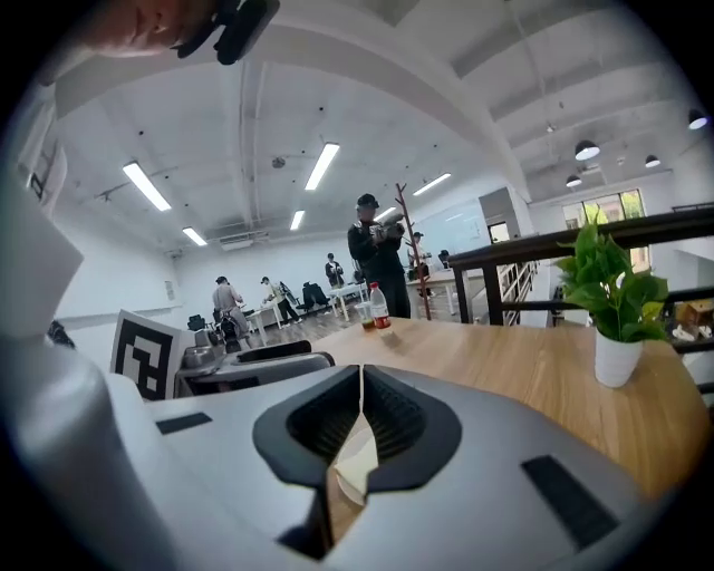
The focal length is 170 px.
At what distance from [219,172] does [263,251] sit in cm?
313.6

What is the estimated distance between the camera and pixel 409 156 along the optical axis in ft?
12.551

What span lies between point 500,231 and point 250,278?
789.4cm

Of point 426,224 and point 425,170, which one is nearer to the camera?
point 425,170

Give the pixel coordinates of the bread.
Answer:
(355,470)

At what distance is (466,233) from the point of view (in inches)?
185.61

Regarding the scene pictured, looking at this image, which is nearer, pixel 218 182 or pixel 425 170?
pixel 218 182

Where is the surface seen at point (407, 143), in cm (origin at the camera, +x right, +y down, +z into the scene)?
(113.2, -336.9, 326.2)

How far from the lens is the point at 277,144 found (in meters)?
2.341

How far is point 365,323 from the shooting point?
83.8 cm

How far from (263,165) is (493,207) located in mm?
5971

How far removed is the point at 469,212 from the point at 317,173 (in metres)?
4.577

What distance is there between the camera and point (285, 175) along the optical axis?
3338mm

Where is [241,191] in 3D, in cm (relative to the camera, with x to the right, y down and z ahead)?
(-256.1, -200.4, 292.3)

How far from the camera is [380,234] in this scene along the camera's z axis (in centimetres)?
144.5

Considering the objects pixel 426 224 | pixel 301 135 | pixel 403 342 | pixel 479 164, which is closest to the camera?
pixel 403 342

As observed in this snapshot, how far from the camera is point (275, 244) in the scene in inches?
207.53

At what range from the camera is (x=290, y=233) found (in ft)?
17.981
